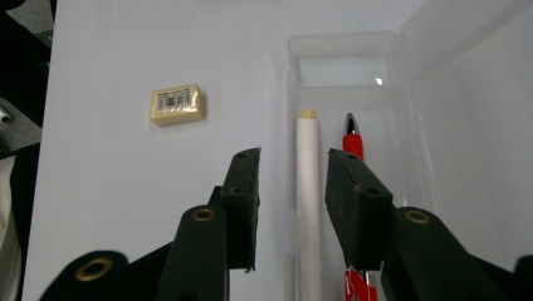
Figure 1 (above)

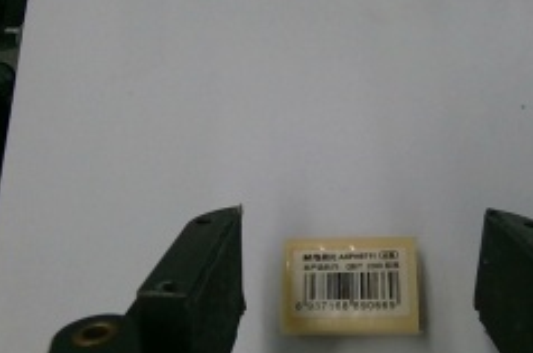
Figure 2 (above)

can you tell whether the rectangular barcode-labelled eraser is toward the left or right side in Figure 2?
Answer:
right
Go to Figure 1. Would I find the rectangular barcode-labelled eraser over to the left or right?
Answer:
left
